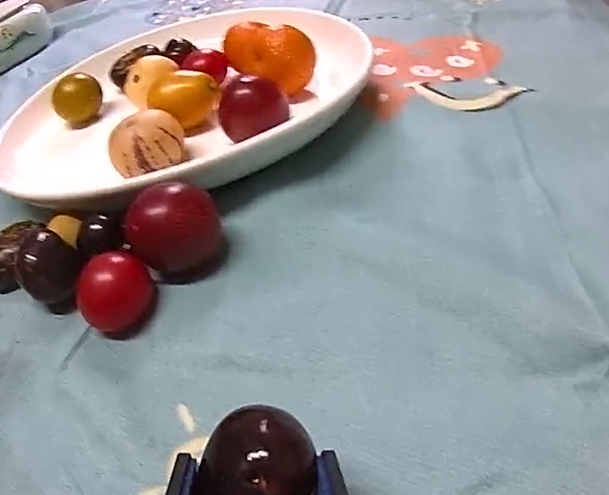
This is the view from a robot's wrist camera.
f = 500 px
Find the depth of the dark plum at (255, 470).

99mm

Please report the distance between the lens and the spot at (480, 104).

281mm

Taking depth into account, what's the distance between the dark plum at (255, 470) and the spot at (338, 477)?

18mm

Quick one: how much further out is the spot at (529, 45) than the spot at (338, 477)?

235mm

Given 40mm, is the spot at (309, 487) nearer the camera than that?

no

